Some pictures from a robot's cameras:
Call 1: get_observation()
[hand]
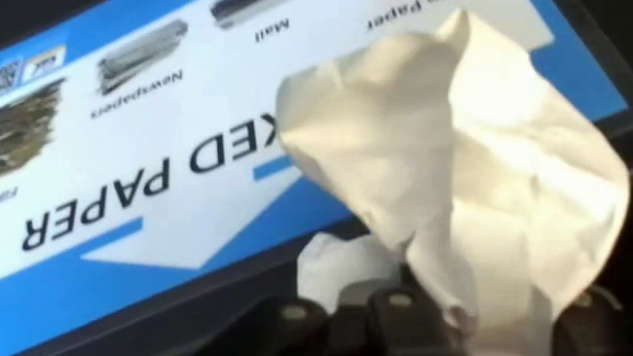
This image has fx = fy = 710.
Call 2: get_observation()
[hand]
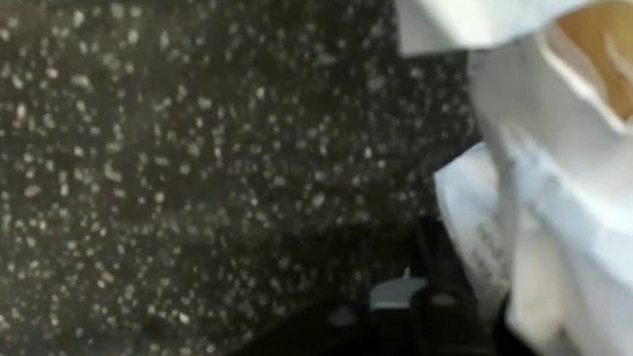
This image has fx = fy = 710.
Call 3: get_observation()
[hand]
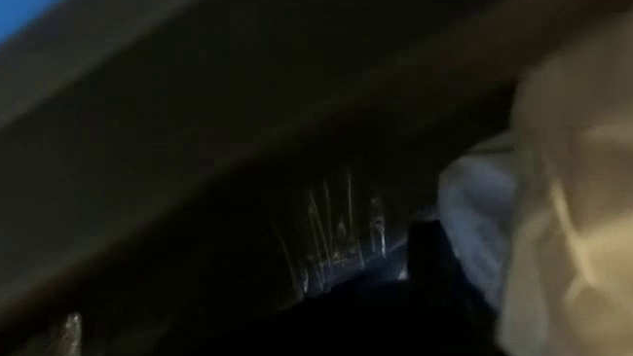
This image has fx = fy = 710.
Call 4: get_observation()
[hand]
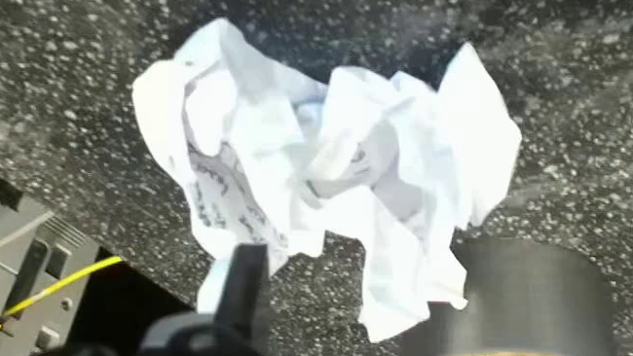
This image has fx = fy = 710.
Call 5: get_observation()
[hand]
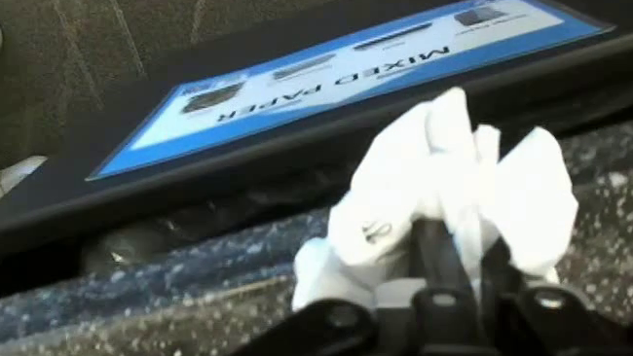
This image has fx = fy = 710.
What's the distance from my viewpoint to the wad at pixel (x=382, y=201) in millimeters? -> About 162 mm.
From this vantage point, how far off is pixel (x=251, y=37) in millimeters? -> About 800 mm.
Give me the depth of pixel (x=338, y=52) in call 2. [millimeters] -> About 153 mm.
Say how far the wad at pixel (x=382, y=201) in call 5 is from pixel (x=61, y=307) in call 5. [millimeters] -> About 106 mm.
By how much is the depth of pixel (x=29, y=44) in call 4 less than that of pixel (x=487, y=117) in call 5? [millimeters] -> 132 mm.
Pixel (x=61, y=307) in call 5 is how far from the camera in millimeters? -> About 210 mm.
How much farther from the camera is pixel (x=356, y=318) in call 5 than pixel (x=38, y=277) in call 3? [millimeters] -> 47 mm.
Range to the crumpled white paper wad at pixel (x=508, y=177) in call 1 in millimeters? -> About 137 mm.
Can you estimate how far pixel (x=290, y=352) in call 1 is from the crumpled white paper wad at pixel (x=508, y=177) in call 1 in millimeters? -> About 54 mm.
